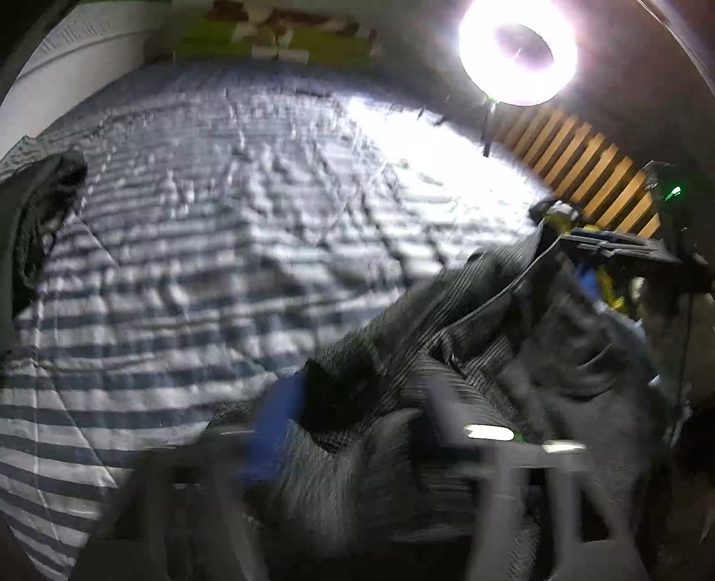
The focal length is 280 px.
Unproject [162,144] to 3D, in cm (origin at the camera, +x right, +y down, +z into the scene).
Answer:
(-25.0, -20.2, 23.9)

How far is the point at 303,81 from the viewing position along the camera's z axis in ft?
1.72

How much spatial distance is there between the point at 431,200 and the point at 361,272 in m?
0.16

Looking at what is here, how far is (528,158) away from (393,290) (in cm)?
81.5

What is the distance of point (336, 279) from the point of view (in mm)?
201

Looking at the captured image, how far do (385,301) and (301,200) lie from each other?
122mm

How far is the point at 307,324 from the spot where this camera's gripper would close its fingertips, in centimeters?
6.0

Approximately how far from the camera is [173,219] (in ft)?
0.61

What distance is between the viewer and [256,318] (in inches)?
6.57

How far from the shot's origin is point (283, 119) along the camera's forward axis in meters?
0.33

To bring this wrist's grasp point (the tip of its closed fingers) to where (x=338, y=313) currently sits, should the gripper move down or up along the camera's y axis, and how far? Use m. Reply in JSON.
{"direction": "up", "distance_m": 0.029}

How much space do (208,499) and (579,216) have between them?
1.948 feet

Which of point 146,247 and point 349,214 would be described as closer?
point 146,247

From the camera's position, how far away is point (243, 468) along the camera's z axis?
6.1 cm

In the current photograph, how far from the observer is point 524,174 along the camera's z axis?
549 millimetres

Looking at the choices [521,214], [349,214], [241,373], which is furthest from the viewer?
[521,214]

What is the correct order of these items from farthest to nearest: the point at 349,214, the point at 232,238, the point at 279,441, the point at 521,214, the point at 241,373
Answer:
the point at 521,214, the point at 349,214, the point at 232,238, the point at 241,373, the point at 279,441

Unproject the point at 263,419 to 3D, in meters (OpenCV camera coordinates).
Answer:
(-0.033, 0.040, 0.085)

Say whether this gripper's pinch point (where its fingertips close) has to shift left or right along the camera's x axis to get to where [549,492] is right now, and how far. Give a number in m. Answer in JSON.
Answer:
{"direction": "right", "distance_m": 0.048}

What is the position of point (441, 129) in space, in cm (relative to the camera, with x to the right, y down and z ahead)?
(18.7, -39.9, 52.0)

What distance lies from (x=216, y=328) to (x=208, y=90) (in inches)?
22.28

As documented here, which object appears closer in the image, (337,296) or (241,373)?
(241,373)

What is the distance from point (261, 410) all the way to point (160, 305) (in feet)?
0.39

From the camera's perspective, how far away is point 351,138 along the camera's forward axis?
34.2 cm

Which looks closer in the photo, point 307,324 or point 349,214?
point 307,324

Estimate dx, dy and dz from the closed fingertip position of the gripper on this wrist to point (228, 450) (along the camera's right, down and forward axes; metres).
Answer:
(-0.039, 0.009, -0.063)

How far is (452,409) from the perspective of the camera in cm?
8.4
